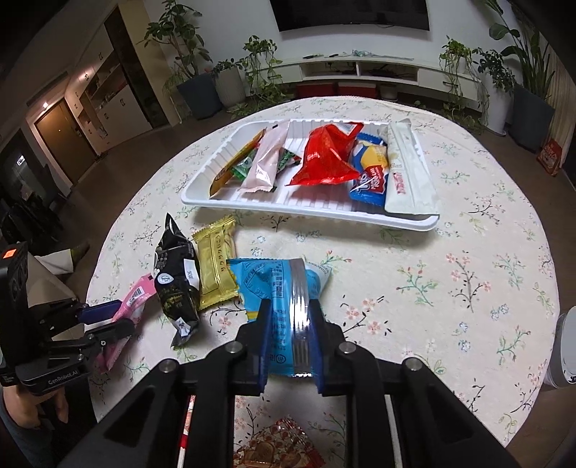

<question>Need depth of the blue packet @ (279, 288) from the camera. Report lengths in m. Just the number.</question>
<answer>0.121</answer>
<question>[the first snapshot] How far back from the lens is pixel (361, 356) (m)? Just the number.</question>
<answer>0.066</answer>
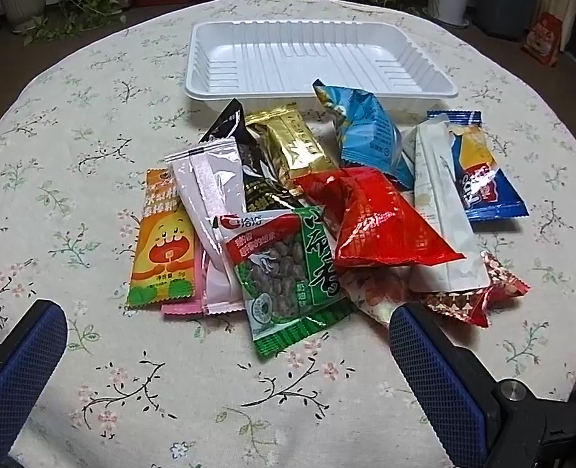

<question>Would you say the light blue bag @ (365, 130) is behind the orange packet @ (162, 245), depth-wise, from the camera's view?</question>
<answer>yes</answer>
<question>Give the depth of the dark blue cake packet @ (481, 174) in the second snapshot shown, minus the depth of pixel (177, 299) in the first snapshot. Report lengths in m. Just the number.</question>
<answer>0.131</answer>
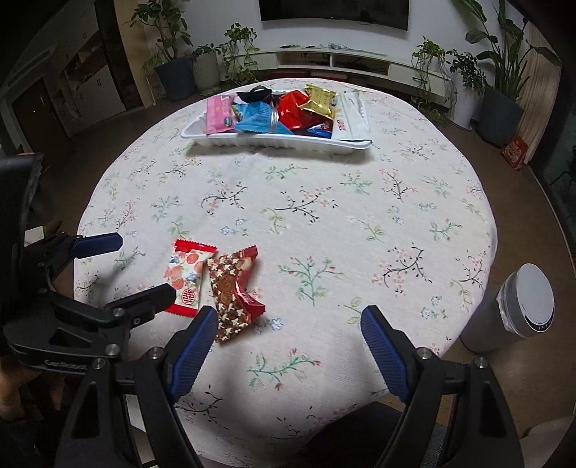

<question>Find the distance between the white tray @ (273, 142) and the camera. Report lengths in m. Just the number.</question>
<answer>0.268</answer>
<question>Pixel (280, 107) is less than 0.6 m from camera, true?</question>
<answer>yes</answer>
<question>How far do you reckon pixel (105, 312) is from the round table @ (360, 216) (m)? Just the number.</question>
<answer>0.221</answer>
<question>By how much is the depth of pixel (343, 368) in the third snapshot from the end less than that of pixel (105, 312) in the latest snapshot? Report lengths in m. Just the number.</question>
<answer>0.021</answer>
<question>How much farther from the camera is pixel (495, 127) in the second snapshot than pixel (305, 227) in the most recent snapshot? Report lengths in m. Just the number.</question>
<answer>0.175</answer>
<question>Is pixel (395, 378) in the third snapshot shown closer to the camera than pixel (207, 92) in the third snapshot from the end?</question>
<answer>yes</answer>
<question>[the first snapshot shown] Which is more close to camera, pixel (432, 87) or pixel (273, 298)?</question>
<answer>pixel (273, 298)</answer>
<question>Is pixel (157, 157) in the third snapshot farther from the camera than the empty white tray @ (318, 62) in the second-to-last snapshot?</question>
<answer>no</answer>
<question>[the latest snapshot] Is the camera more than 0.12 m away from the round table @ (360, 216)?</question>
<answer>yes</answer>
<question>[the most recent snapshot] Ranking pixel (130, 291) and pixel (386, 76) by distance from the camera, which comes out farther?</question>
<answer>pixel (386, 76)</answer>
